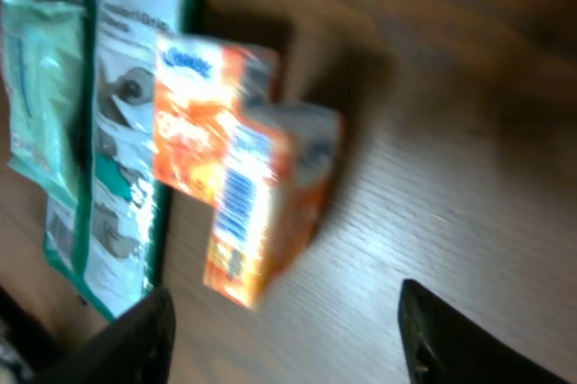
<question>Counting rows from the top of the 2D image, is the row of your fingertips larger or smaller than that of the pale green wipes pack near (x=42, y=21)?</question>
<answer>The row number is larger for the fingertips.</answer>
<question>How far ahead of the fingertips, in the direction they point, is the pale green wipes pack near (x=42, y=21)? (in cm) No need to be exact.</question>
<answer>Close to 15 centimeters.</answer>
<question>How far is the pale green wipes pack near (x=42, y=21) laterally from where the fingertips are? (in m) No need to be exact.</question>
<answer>Just about 0.14 meters left.</answer>
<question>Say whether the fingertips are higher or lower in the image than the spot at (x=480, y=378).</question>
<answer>The fingertips are higher in the image.</answer>
